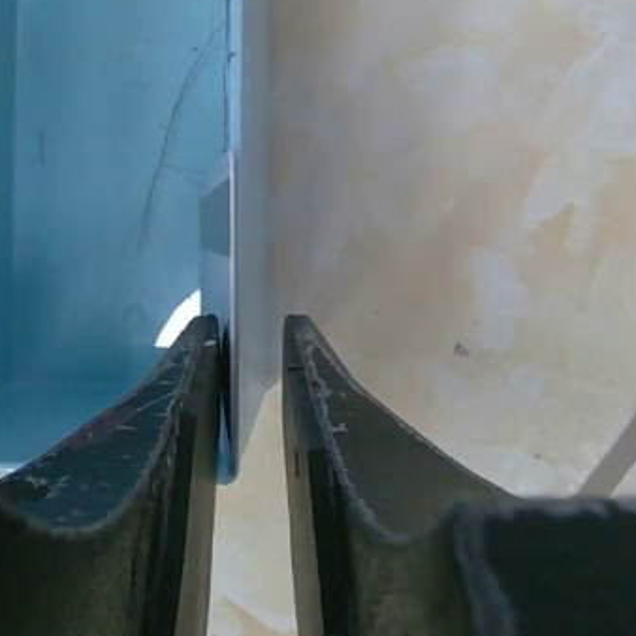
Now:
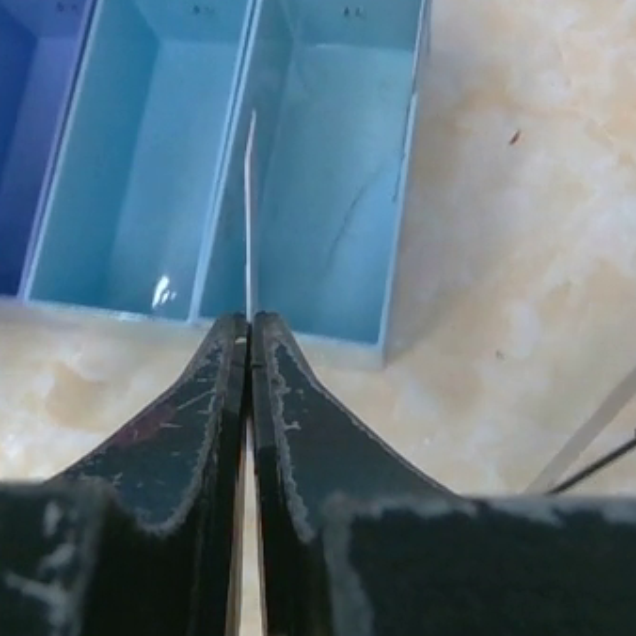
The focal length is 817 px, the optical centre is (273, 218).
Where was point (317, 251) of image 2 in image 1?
[126, 207]
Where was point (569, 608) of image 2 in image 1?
on the gripper
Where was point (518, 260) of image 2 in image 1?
[478, 178]
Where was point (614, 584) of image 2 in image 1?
on the gripper
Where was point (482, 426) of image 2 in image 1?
hidden
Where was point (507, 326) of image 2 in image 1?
[468, 298]
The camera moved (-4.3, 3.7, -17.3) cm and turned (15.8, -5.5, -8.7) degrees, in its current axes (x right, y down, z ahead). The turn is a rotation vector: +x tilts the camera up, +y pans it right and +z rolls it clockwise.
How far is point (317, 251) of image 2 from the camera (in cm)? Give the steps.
Same point in image 1: (126, 207)
Lens distortion: small
With the camera's turn undone = (126, 207) rotated by (-15.8, 5.5, 8.7) degrees = (189, 418)
Shift in y = 418 - 251 = 167 px
Pixels from centre = 418 - 218 = 200 px
Depth = (focal length * move down - pixels from centre * move ahead) / shift = (817 * 3.7 - 200 * (-17.3)) / 167 = (3022.9 - (-3460)) / 167 = 6482.9 / 167 = 38.8 cm
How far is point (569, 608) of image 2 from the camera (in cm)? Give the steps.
Same point in image 1: it moves with the camera, so can't triangulate
Depth by eye ≈ 3.1 cm
